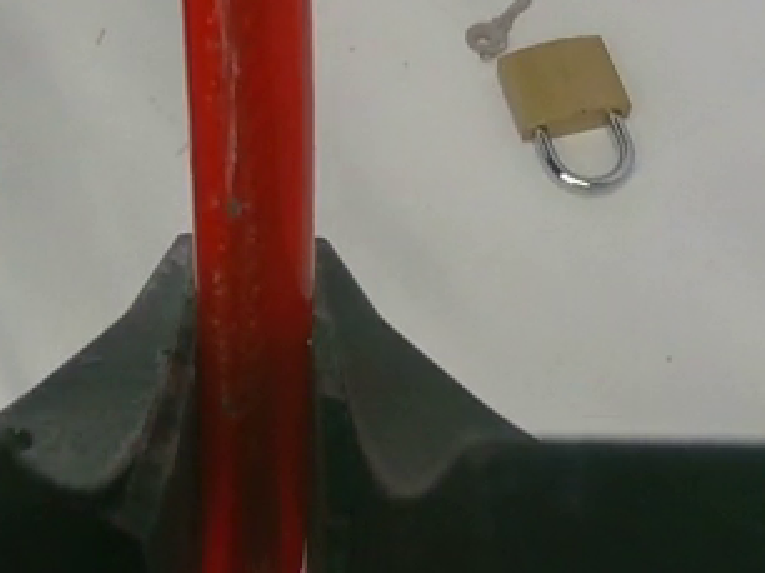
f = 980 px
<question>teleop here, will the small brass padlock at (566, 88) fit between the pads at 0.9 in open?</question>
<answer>no</answer>
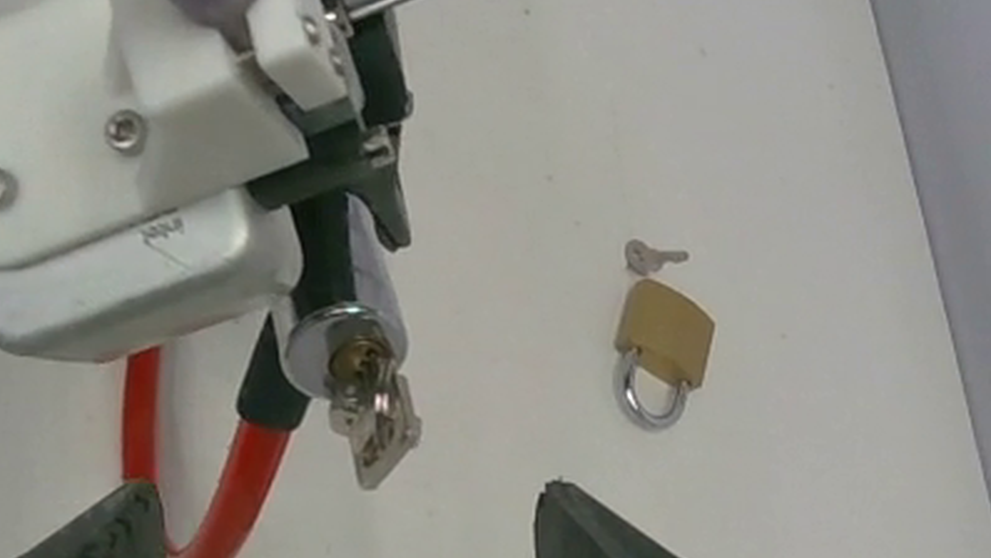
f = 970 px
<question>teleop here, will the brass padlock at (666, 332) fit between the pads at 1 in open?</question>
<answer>no</answer>
